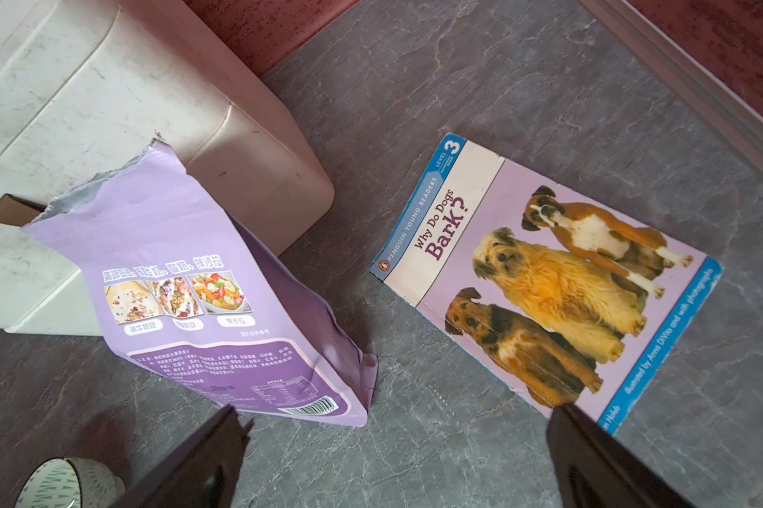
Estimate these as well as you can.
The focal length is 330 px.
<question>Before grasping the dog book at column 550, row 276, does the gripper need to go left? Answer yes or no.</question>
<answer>No.</answer>
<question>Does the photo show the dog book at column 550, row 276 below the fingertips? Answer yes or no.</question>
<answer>No.</answer>
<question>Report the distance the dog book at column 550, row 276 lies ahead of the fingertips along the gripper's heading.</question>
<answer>Roughly 16.0 cm.</answer>
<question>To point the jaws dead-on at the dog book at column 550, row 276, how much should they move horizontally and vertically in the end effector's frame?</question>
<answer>12.5 cm right and 5.4 cm down.</answer>
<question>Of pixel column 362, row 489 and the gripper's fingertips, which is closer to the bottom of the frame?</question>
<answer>Pixel column 362, row 489.</answer>
